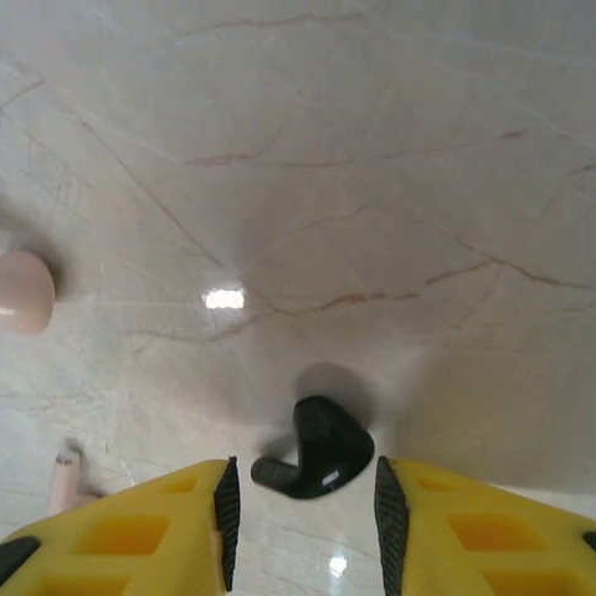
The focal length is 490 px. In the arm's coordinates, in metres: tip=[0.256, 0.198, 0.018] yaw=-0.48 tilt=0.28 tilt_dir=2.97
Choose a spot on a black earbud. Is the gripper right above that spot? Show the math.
Black earbud: at (316, 463)
Going straight down, the gripper lands at: (308, 477)
Error right in the image: about 0.001 m
Error up in the image: about 0.004 m
Image right, in the arm's axes = (cos(yaw), sin(yaw)) = (cos(-0.48), sin(-0.48)) = (0.887, -0.462)
Image up, in the arm's axes = (-sin(yaw), cos(yaw)) = (0.462, 0.887)
Move = error right * image right + error up * image up = 0.001 * (0.887, -0.462) + 0.004 * (0.462, 0.887) = (0.003, 0.003) m
Goal = tip + move = (0.256, 0.198) + (0.003, 0.003) = (0.259, 0.201) m
Distance to move = sqrt(0.003^2 + 0.003^2) = 0.004 m
Lined up (within 0.02 m)? 0.004 < 0.02, so yes
